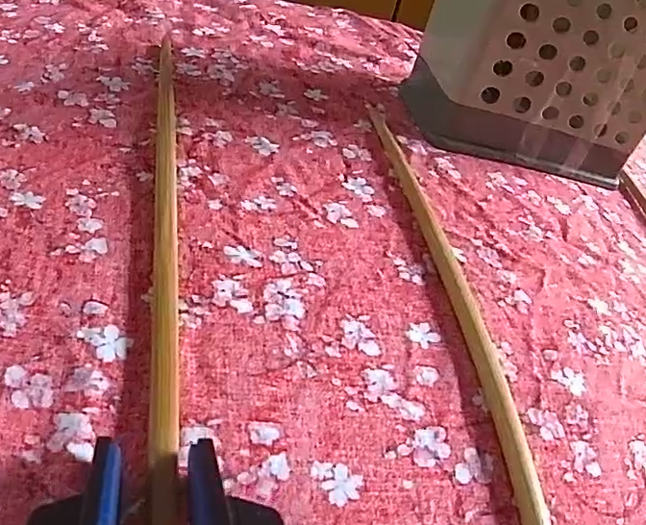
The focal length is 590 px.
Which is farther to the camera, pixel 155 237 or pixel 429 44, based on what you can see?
pixel 429 44

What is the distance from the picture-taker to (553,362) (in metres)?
0.191

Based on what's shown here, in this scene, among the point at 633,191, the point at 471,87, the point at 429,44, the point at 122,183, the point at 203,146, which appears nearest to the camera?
the point at 122,183

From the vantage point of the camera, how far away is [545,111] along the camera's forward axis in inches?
10.36

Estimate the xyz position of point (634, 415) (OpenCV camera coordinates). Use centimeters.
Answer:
(11.6, 4.9, 18.7)

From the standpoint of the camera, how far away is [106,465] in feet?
0.331

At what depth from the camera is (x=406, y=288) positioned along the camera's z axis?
0.192 metres

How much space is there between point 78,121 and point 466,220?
15.4 centimetres

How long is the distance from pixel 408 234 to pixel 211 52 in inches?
5.31

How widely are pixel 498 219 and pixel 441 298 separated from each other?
0.065 metres

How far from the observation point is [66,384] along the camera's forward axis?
0.428ft

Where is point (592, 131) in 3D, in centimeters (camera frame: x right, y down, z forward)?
(14.2, -6.7, 27.7)

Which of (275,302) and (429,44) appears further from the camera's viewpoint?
(429,44)

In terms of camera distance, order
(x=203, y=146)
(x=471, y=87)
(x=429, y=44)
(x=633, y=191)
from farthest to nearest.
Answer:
(x=633, y=191)
(x=429, y=44)
(x=471, y=87)
(x=203, y=146)

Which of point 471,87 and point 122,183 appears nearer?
point 122,183

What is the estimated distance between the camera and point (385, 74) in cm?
30.7

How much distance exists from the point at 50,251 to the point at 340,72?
0.606ft

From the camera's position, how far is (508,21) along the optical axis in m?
0.226

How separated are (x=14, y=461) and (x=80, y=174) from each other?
10.5cm

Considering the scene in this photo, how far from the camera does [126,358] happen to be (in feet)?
0.464

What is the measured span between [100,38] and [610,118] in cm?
25.6

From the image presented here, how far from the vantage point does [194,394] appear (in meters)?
0.141

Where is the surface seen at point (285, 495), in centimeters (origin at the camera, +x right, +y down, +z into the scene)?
(-0.7, 5.4, 13.0)
